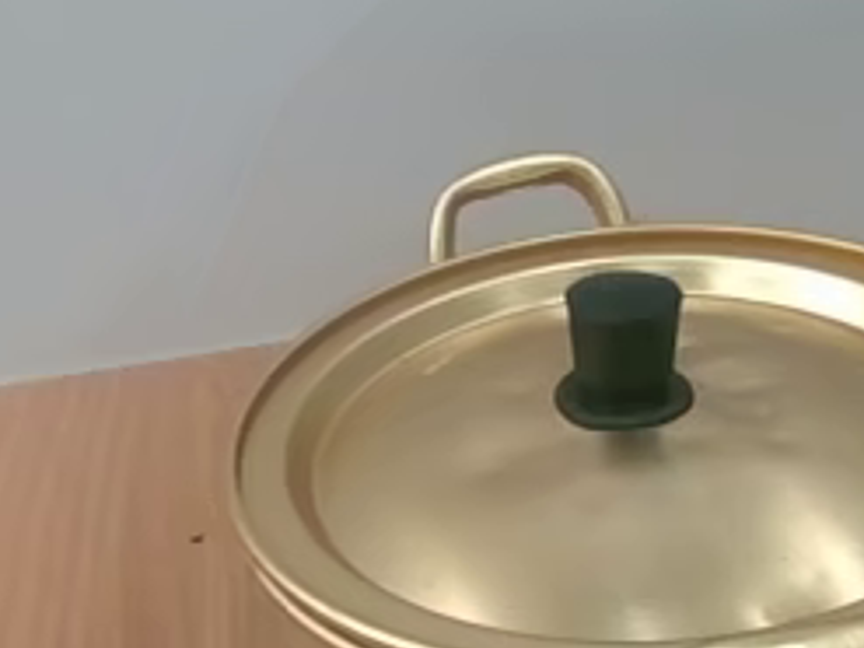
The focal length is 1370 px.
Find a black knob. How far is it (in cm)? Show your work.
Location: (624, 313)
Edge pixels: (624, 271), (624, 429)
Size in the image = 429 - 271 = 158 px
Actual size ≈ 3.1 cm
Distance from the camera = focal length × actual size / size in the image = 1370 × 3.1 / 158 = 26.9 cm
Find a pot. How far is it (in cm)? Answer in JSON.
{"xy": [655, 523], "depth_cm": 24.8}
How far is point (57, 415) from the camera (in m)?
0.479
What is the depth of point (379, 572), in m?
0.259
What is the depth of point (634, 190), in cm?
47.4
